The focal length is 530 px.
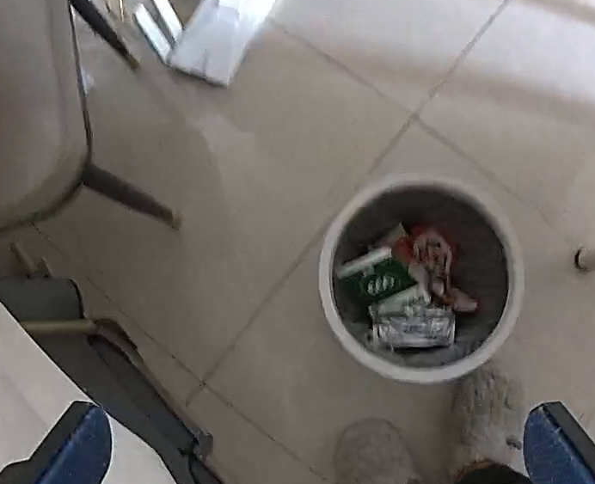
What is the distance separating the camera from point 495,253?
1.914 feet

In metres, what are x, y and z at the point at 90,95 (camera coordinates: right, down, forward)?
(-0.386, -0.273, 0.913)

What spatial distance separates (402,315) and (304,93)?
0.430 meters

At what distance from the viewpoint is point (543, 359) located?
78.7 centimetres

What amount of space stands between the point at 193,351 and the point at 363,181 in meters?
0.386

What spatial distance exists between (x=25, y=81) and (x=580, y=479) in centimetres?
57.0

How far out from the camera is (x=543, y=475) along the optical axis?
0.312 ft

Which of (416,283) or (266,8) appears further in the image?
(266,8)

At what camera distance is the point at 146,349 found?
0.837 meters

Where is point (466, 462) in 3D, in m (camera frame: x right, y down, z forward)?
(0.257, 0.336, 0.736)

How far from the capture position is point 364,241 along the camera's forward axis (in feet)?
2.209

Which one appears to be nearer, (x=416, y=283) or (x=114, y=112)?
(x=416, y=283)

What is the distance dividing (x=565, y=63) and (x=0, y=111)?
0.902 metres

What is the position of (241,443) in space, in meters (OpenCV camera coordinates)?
(-0.092, 0.321, 0.805)

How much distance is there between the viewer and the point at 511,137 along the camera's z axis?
84.1cm

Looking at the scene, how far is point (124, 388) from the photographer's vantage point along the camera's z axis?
76.1cm

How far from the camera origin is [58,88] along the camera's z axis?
1.585 ft

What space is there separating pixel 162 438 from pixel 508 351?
55.8cm

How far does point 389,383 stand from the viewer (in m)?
0.804

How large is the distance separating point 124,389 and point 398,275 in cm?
44.5

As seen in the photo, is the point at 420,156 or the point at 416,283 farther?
the point at 420,156
